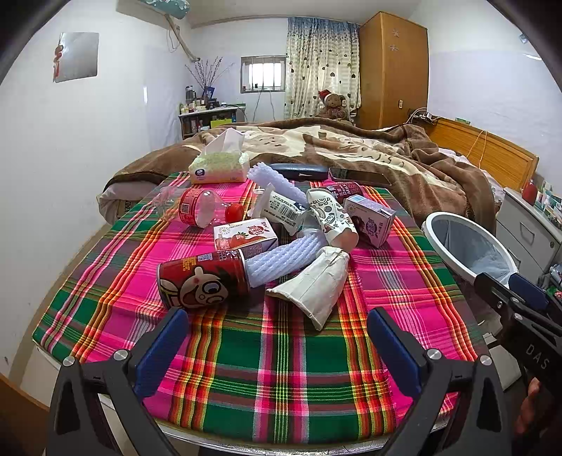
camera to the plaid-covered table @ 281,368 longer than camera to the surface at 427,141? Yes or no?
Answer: no
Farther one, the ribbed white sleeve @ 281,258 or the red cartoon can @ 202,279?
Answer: the ribbed white sleeve
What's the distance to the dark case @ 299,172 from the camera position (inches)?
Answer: 18.9 in
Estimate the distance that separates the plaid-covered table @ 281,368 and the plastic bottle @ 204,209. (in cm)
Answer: 23.9 cm
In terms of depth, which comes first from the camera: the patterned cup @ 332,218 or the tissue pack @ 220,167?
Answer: the patterned cup
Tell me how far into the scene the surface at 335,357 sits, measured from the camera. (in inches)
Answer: 6.5 in
